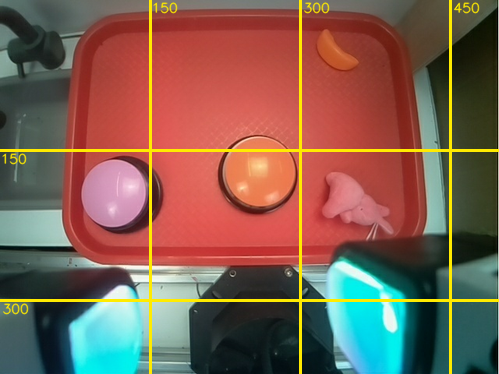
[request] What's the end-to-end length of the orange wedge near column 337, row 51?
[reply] Around 2.2 inches
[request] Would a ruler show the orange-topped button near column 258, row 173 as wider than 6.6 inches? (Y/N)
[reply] N
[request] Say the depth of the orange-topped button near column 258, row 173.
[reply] Around 10.3 inches
